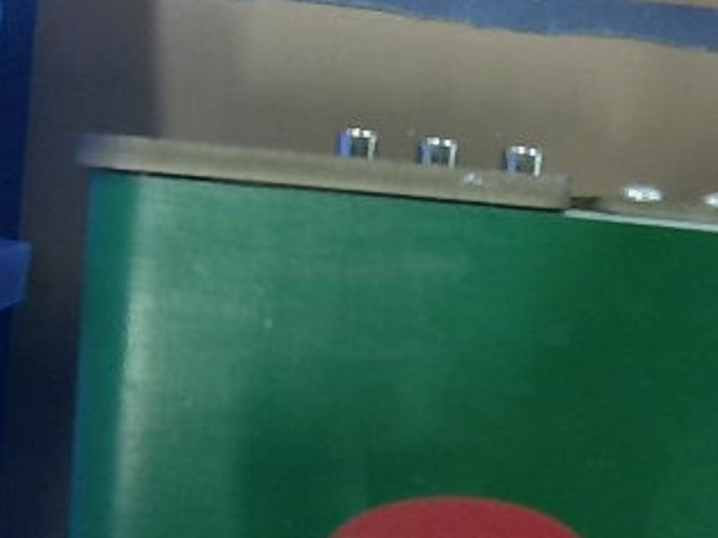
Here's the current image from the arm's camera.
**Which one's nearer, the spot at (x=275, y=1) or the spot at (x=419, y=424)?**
The spot at (x=419, y=424), by the look of it.

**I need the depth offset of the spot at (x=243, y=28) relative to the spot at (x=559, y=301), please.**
I'd say 6.5 cm.

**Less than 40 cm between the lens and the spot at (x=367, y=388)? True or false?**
true

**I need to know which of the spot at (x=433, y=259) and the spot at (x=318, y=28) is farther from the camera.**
The farther one is the spot at (x=318, y=28).

